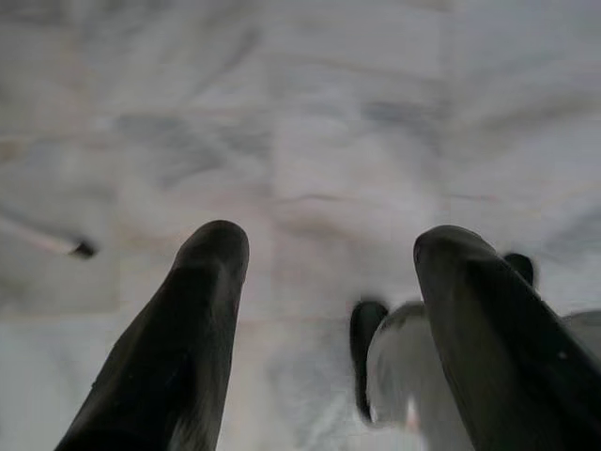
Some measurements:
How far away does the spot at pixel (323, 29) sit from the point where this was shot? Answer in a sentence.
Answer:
The depth at the spot at pixel (323, 29) is 744 mm.
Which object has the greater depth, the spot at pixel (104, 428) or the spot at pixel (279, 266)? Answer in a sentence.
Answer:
Of the spot at pixel (104, 428) and the spot at pixel (279, 266), the one with the larger depth is the spot at pixel (279, 266).
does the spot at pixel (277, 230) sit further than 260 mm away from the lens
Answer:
Yes
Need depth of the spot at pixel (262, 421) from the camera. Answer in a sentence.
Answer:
In this image, the depth of the spot at pixel (262, 421) is roughly 641 mm.
